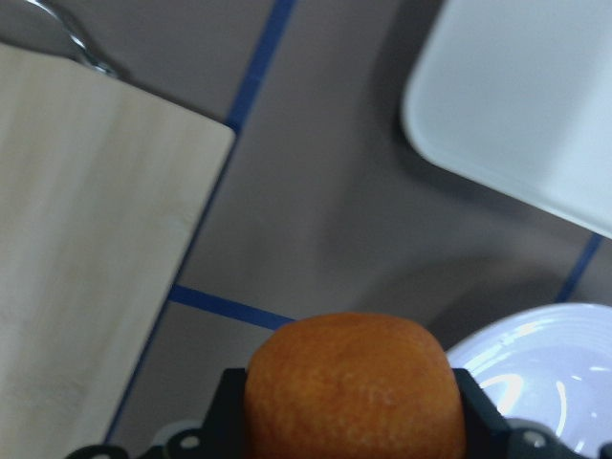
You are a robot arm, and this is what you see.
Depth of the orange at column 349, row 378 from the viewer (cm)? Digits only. 12.1
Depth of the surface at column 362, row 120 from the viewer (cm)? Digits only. 23.8
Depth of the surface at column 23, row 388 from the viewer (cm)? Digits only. 23.2
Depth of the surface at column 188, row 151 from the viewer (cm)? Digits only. 22.2
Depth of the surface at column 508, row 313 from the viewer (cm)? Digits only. 29.1
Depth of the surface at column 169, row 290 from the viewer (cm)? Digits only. 24.1
